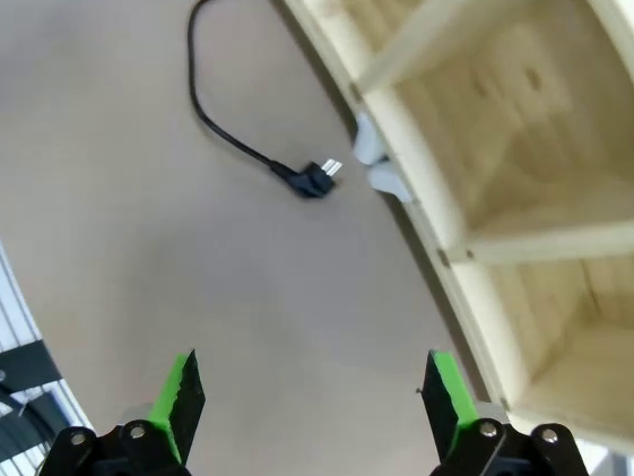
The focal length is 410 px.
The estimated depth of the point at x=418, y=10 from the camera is 26.4 cm.
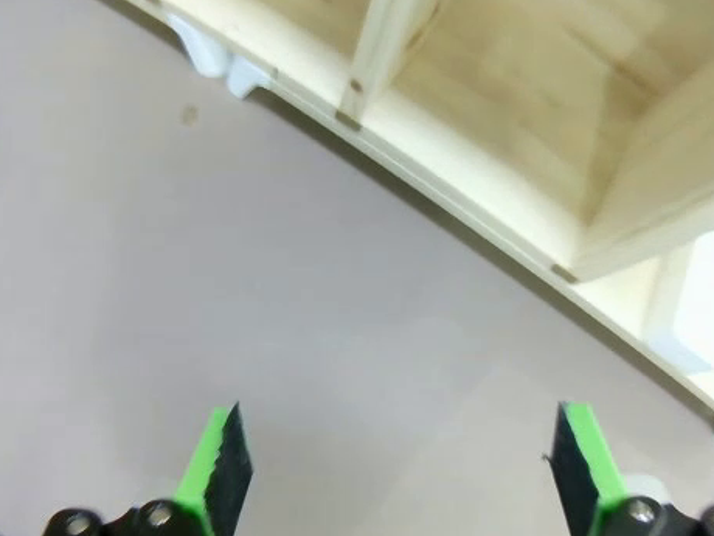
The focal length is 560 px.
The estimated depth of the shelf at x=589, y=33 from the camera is 40.2 cm.
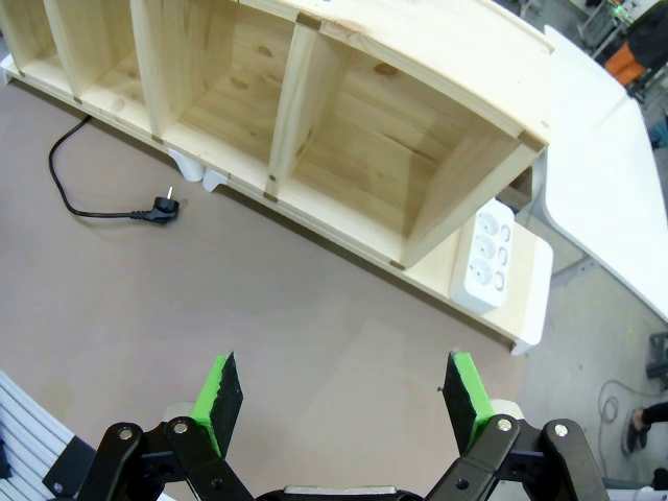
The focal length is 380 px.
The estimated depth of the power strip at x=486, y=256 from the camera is 50.4 cm.
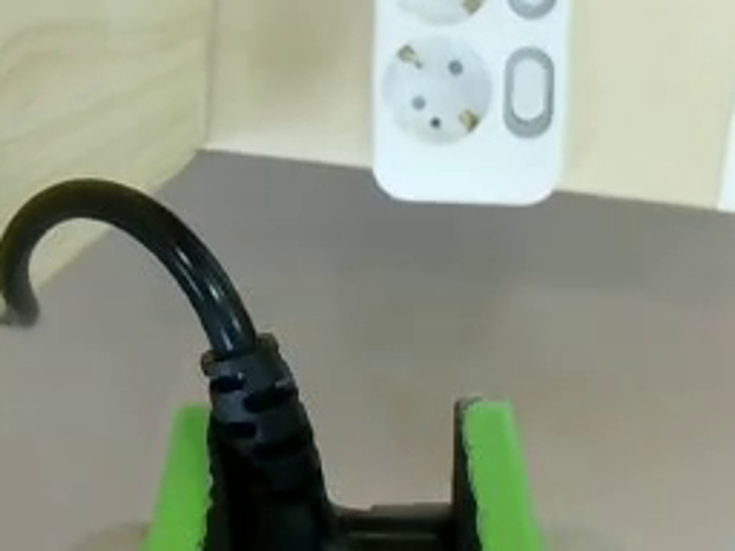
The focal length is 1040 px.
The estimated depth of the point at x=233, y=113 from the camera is 40.9 cm.
